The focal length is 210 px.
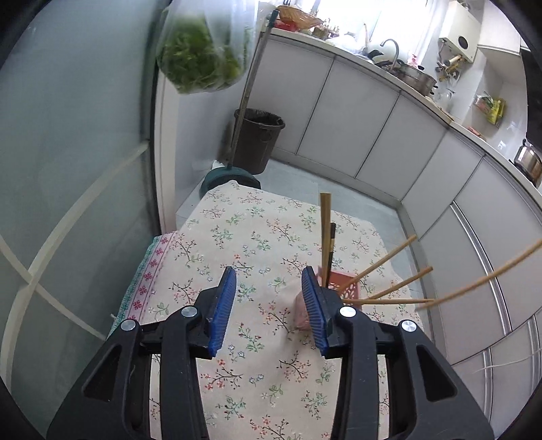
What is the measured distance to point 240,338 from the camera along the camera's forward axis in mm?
287

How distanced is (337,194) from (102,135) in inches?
47.02

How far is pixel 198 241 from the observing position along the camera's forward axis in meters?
0.392

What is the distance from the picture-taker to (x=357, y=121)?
0.989 meters

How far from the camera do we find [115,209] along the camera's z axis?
0.824 ft

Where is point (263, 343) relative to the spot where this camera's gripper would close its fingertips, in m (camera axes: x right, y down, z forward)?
(-0.011, 0.159, 0.161)

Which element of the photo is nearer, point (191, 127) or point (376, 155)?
point (191, 127)

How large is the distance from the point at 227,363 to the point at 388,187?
4.478 feet

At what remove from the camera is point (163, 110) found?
258 millimetres

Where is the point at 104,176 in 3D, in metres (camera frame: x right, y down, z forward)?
(-0.212, -0.058, 0.200)

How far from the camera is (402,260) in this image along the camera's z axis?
961 millimetres

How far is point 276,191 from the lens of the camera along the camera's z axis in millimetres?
1056

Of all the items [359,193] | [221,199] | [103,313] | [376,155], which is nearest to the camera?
[103,313]

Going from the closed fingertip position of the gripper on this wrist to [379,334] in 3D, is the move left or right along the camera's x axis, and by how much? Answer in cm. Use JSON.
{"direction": "right", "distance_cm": 4.3}

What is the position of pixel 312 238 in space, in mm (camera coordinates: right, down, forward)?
(98, 40, 479)

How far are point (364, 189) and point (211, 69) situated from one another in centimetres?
132.4

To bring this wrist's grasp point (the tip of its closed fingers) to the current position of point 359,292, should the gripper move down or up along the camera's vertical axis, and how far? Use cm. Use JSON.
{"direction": "down", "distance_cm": 7.6}

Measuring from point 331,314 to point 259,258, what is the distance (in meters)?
0.331

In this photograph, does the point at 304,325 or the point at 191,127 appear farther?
the point at 191,127

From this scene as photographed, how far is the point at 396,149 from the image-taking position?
103.7 centimetres

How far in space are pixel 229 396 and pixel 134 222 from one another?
33.6 cm

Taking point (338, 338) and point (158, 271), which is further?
point (158, 271)

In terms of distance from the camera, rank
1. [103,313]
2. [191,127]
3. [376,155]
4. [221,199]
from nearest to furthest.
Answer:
[103,313]
[221,199]
[191,127]
[376,155]

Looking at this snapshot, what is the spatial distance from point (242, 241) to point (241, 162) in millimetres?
696

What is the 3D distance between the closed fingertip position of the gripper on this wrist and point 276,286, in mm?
257

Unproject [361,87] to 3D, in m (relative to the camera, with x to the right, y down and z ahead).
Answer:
(0.477, -0.706, 0.855)

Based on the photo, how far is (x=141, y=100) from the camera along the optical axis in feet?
0.702
